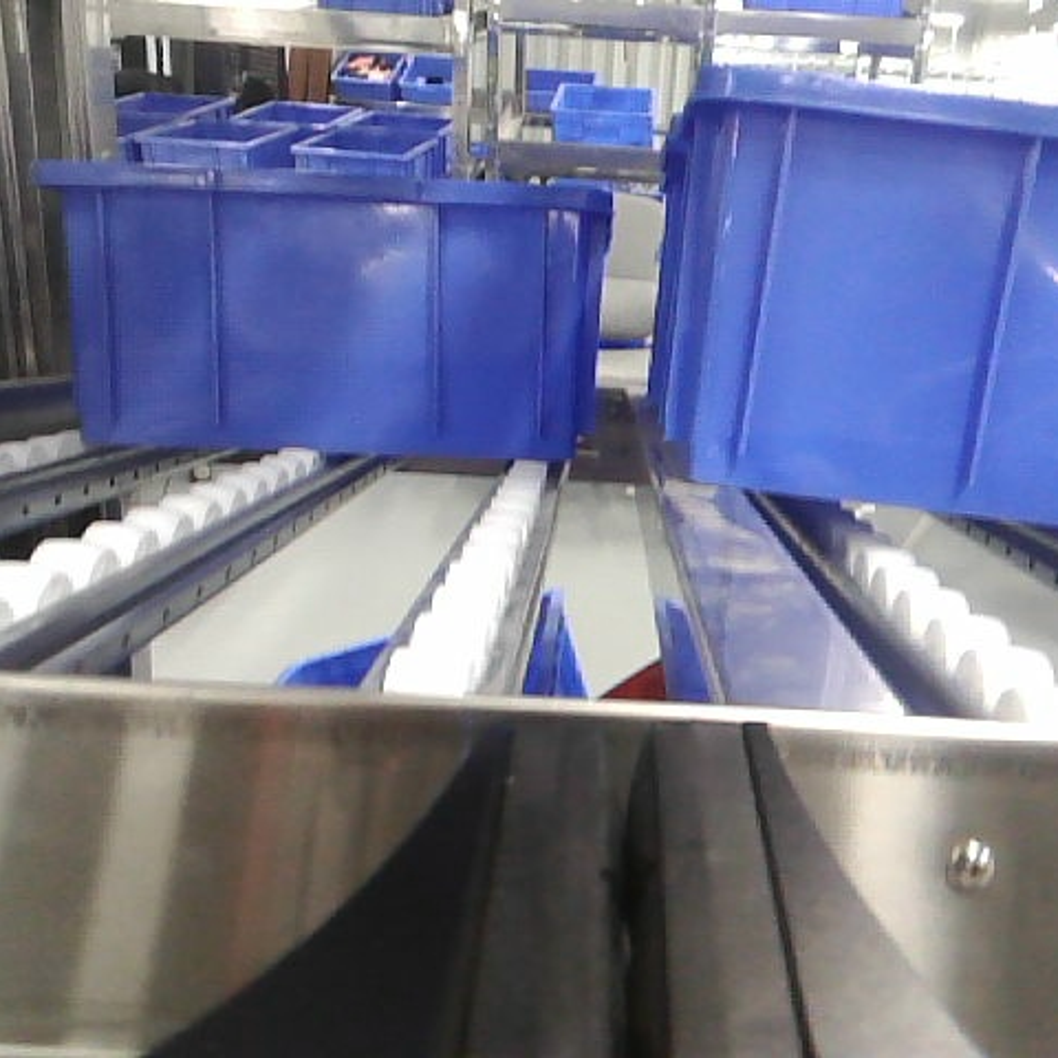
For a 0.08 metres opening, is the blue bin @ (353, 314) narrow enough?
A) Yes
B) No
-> B
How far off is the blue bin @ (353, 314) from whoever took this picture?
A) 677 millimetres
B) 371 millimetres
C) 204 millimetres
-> A
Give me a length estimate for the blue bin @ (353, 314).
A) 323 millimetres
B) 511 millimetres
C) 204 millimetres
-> A
